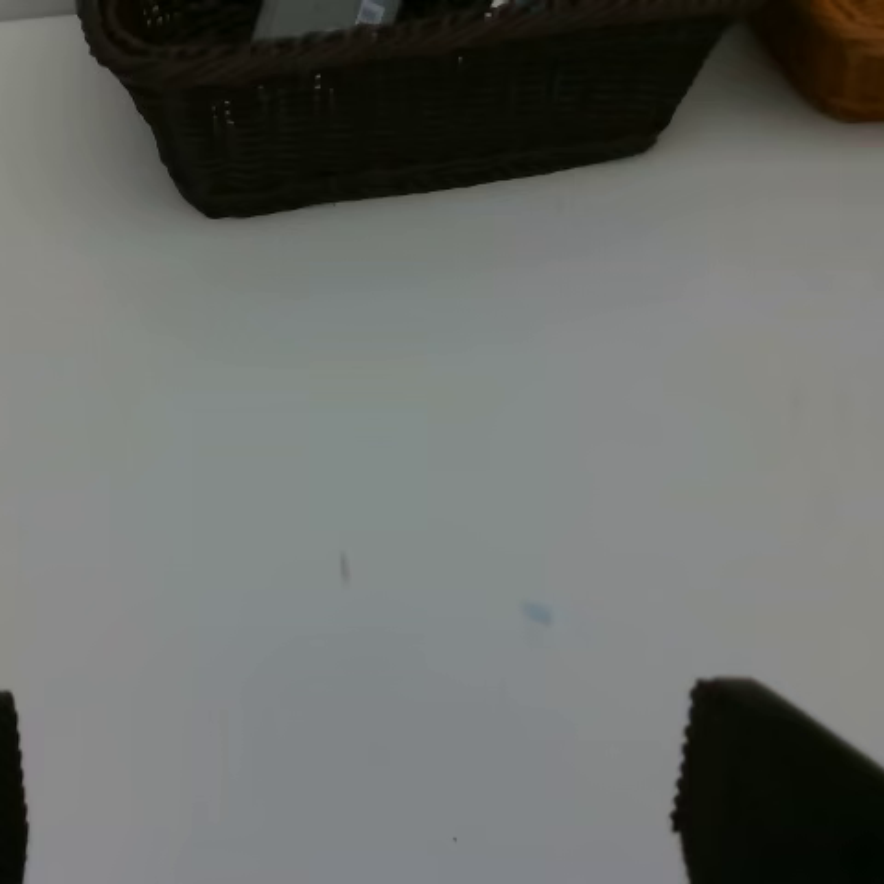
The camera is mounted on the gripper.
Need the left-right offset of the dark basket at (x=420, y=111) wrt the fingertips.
4.6 centimetres right

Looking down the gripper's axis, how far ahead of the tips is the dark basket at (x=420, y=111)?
43.3 centimetres

